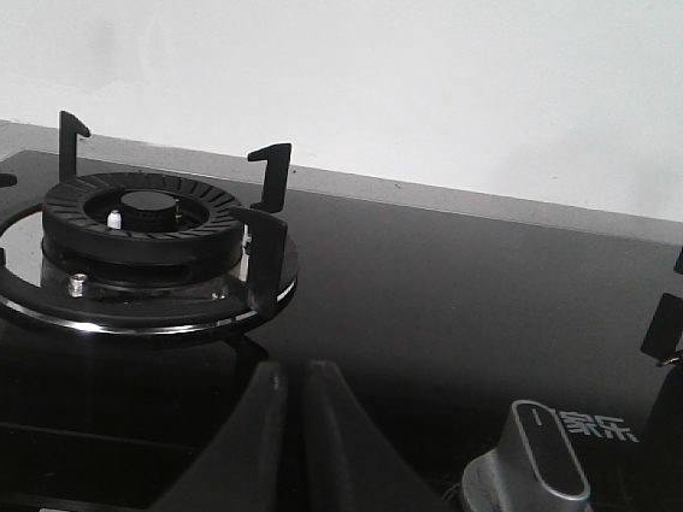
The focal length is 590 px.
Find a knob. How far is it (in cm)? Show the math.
Pixel: (539, 453)
Edge pixels: (463, 474), (584, 474)
Size in pixels = 584 - 463 = 121 px
True size ≈ 3.9 cm
Depth = focal length · true size / size in pixels = 590 · 3.9 / 121 = 19.0 cm
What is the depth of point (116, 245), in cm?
29.0
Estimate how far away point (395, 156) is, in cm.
59.3
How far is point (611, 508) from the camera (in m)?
0.21
